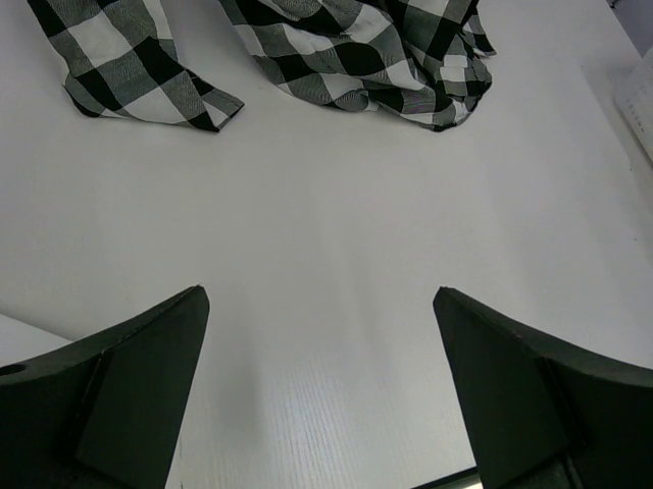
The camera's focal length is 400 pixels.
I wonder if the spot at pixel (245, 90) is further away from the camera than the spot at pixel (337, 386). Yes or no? yes
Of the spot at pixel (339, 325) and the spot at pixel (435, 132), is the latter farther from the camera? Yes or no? yes
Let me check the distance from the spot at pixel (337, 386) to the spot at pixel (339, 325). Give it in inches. 2.1 inches
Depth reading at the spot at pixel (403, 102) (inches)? 17.7 inches
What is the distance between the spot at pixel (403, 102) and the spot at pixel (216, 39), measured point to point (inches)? 9.1 inches
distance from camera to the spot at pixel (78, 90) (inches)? 14.3 inches
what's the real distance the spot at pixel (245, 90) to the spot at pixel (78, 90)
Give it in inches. 6.5 inches
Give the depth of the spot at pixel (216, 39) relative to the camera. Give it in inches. 18.3 inches
